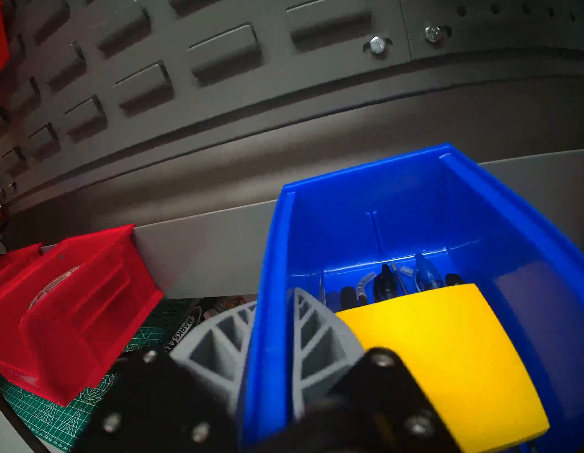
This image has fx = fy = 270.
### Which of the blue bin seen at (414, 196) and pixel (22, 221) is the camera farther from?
Pixel (22, 221).

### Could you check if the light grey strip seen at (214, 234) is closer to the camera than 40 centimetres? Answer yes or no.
Yes.

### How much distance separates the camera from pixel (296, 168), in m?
Approximately 0.307 metres.

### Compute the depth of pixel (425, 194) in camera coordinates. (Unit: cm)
Approximately 16.9 centimetres.

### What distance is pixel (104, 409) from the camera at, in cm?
Approximately 5.3 centimetres.

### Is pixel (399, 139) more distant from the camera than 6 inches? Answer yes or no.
Yes.

